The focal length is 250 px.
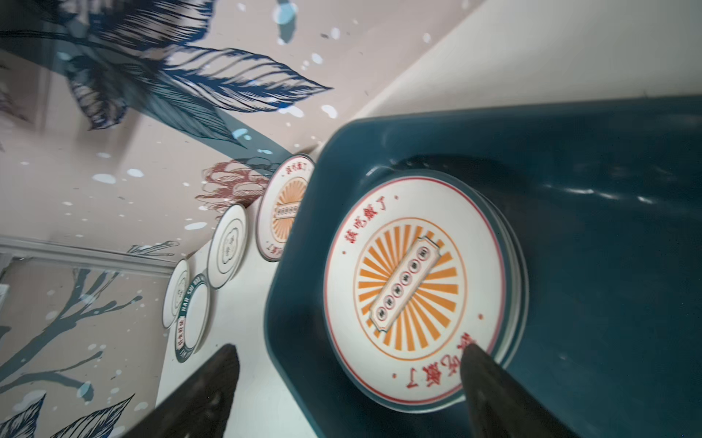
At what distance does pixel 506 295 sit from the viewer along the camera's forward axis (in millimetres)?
151

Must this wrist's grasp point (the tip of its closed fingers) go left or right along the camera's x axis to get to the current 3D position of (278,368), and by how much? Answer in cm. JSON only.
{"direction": "left", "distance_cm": 6.6}

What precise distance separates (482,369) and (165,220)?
72.5 centimetres

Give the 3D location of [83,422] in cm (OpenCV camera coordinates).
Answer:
(-62.0, 45.4, 57.3)

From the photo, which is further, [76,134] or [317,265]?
[76,134]

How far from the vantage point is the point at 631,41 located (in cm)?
18.0

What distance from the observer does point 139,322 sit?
707mm

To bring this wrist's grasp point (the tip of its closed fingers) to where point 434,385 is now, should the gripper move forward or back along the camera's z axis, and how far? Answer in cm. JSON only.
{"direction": "forward", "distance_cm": 7.1}

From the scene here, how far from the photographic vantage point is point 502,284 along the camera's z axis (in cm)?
15.3

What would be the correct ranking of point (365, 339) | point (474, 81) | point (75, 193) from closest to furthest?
point (365, 339) < point (474, 81) < point (75, 193)

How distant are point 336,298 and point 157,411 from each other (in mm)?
198

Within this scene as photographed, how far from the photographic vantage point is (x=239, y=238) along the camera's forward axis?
0.536 m

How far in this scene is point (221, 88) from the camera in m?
0.355

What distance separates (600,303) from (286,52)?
1.273 ft

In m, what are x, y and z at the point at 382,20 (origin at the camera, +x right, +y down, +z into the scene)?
(0.040, -0.224, 0.302)

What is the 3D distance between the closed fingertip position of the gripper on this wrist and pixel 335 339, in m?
0.156

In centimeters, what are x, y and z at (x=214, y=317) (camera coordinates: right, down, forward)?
(-28.7, 20.5, 52.3)

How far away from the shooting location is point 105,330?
2.144 feet

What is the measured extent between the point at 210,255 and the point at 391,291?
0.530 meters

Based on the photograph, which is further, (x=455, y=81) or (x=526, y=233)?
(x=455, y=81)

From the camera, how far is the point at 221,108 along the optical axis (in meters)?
0.381

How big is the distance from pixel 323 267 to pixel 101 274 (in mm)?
769

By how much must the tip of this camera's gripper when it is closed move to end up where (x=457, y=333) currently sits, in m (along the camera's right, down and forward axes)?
(0.075, 0.026, 0.074)

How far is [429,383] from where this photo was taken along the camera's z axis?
0.169 m

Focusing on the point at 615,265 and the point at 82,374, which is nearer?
the point at 615,265

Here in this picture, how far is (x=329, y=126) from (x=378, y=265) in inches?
10.64

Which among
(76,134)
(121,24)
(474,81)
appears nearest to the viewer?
(474,81)
